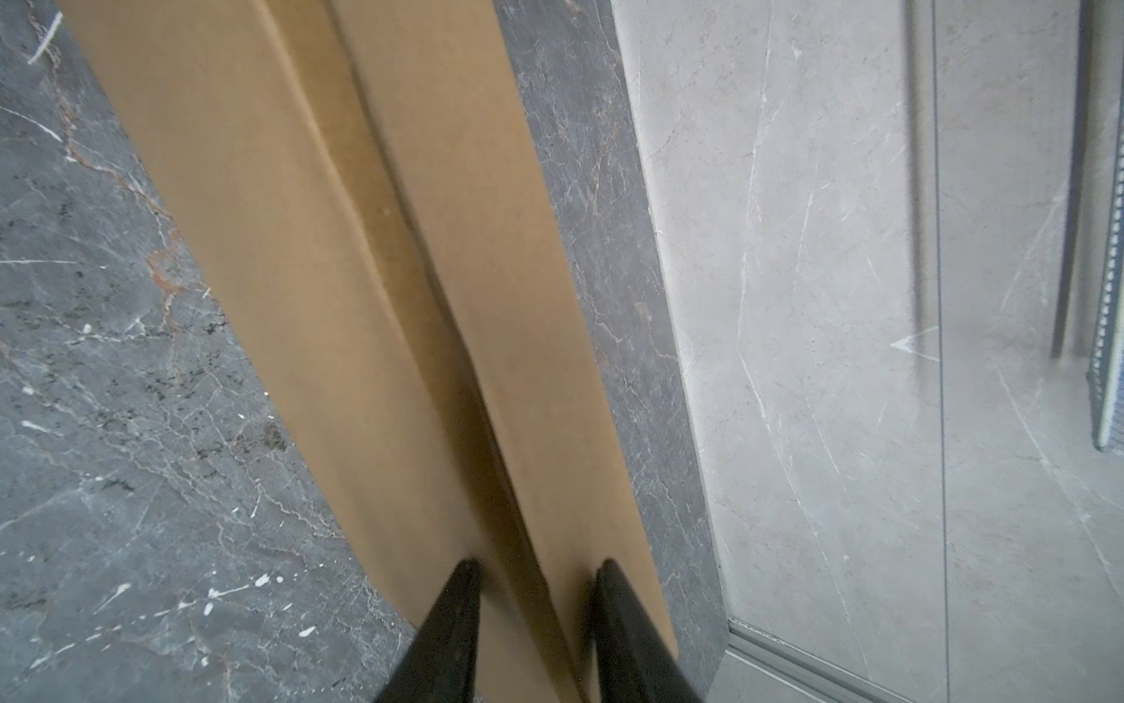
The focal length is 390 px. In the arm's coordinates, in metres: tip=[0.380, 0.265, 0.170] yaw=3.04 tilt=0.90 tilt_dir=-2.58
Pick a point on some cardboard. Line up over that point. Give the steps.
Cardboard: at (232, 81)
Where the gripper would land: (543, 577)
Error right in the image: about -0.060 m
Error up in the image: about 0.097 m
Image right, in the arm's axes = (cos(yaw), sin(yaw)) = (cos(3.04), sin(3.04)) = (-0.995, 0.101)
Image up, in the arm's axes = (-sin(yaw), cos(yaw)) = (-0.101, -0.995)
Move = error right * image right + error up * image up = -0.060 * (-0.995, 0.101) + 0.097 * (-0.101, -0.995) = (0.050, -0.103) m
Target = tip + move = (0.380, 0.265) + (0.050, -0.103) = (0.430, 0.162) m
Length of the move = sqrt(0.050^2 + (-0.103)^2) = 0.114 m
Lined up already (within 0.02 m)? 0.114 >= 0.02, so no
